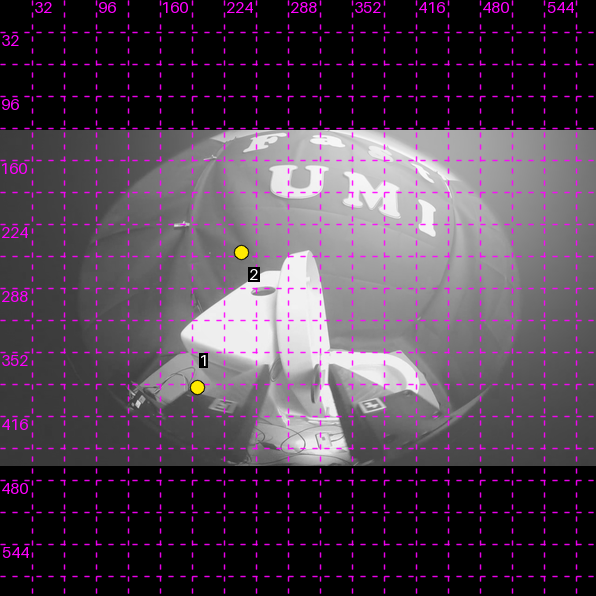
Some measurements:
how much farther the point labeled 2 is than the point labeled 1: 30.0 centimetres
